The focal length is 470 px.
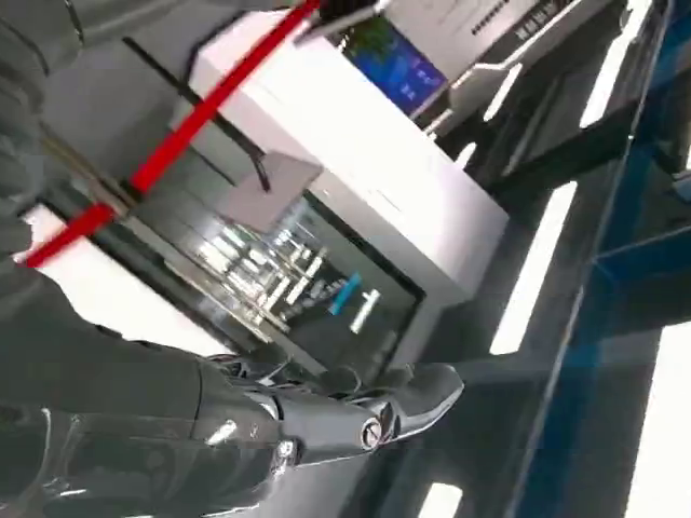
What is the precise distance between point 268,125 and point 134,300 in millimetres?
1463

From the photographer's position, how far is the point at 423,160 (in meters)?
3.682

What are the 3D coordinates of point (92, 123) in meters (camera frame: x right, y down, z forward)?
(-1.495, -0.800, 2.743)

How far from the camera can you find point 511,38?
5.458 meters

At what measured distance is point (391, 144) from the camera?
356.9 cm

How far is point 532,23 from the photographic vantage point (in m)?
5.296

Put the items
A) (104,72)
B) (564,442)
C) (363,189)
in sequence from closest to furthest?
(564,442)
(104,72)
(363,189)

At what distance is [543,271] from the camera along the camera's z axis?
2.830 metres

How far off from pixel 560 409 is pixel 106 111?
2.932 meters

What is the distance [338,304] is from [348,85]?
66.56 inches

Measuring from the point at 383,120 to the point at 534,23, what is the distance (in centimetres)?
298.6

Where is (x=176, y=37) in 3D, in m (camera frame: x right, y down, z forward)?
(-1.069, -1.405, 2.943)

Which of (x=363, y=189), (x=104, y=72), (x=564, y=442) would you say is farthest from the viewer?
(x=363, y=189)

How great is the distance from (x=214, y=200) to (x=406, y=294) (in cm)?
178.2

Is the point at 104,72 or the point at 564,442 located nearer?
the point at 564,442

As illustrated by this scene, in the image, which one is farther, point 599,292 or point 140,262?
point 140,262

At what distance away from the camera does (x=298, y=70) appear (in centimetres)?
332.3

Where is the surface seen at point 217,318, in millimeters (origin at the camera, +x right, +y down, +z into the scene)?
(-907, 426, 3304)

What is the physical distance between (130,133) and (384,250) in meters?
2.035

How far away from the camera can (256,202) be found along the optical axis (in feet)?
4.671

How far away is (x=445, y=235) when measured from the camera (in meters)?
3.579

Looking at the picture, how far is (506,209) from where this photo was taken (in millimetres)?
3973

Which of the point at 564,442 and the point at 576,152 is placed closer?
the point at 564,442
